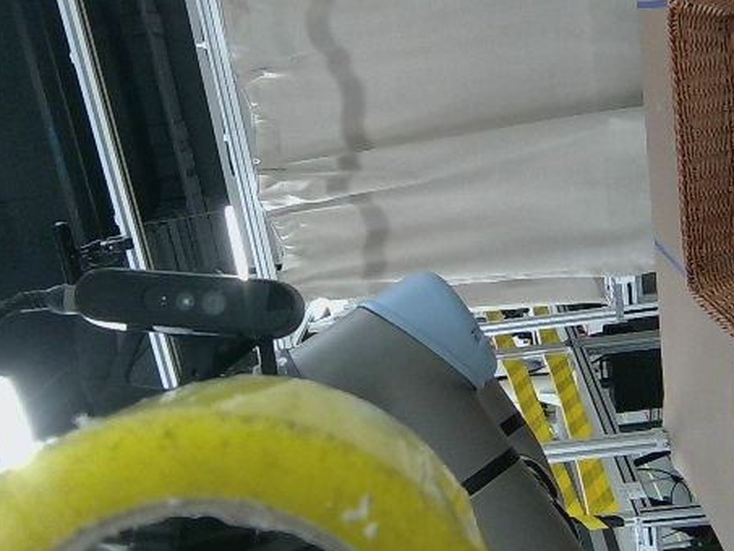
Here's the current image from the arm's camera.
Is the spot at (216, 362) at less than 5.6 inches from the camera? No
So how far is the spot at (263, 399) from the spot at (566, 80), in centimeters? 173.3 centimeters
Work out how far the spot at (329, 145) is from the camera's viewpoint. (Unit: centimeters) 187.8 centimeters
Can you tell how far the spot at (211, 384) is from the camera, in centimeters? 13.9 centimeters
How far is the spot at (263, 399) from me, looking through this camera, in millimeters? 131 millimeters
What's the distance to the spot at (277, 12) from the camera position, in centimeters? 178.9 centimeters
